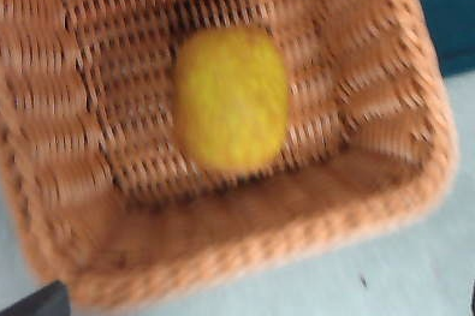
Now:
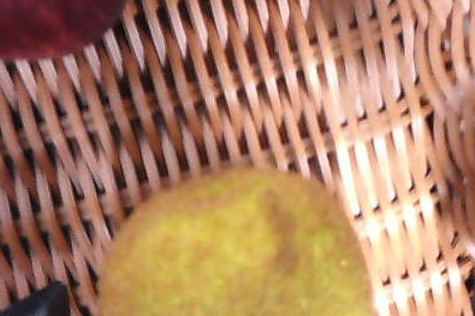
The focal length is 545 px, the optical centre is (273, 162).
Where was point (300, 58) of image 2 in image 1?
[257, 4]
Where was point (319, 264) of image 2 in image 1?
[267, 57]
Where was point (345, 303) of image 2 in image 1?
[278, 76]
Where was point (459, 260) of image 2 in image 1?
[337, 103]
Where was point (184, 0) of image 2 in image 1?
out of view
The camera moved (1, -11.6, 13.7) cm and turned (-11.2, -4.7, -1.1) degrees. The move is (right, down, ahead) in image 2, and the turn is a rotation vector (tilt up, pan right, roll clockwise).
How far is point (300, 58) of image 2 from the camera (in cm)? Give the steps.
Same point in image 1: (257, 4)
Lens distortion: small
With the camera's turn undone = (257, 4) rotated by (11.2, 4.7, 1.1) degrees = (307, -120)
Disparity in y = -120 - 58 = -178 px
Pixels from centre = -120 - 162 = -282 px
Depth = (focal length * move down - pixels from centre * move ahead) / disparity = (545 * (-11.6) - (-282) * 13.7) / (-178) = (-6322 - (-3863.4)) / (-178) = -2458.6 / (-178) = 13.8 cm
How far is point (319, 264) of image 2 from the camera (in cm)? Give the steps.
Same point in image 1: (267, 57)
Lens distortion: small
With the camera's turn undone = (267, 57) rotated by (11.2, 4.7, 1.1) degrees = (316, -60)
Disparity in y = -60 - 264 = -324 px
Pixels from centre = -60 - 162 = -222 px
Depth = (focal length * move down - pixels from centre * move ahead) / disparity = (545 * (-11.6) - (-222) * 13.7) / (-324) = (-6322 - (-3041.4)) / (-324) = -3280.6 / (-324) = 10.1 cm
